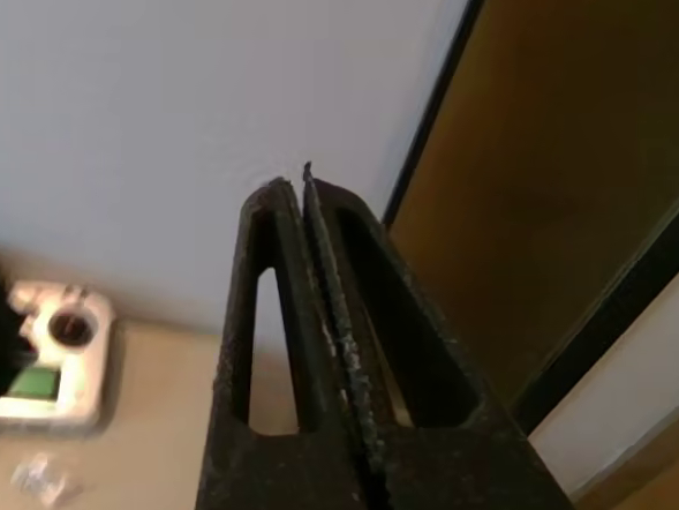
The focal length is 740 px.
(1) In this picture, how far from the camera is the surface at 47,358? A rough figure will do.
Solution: The surface at 47,358 sits about 75 cm away.
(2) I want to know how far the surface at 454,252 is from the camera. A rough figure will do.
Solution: 79 cm or so.
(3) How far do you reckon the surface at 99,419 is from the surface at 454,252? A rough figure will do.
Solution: My estimate is 41 cm.
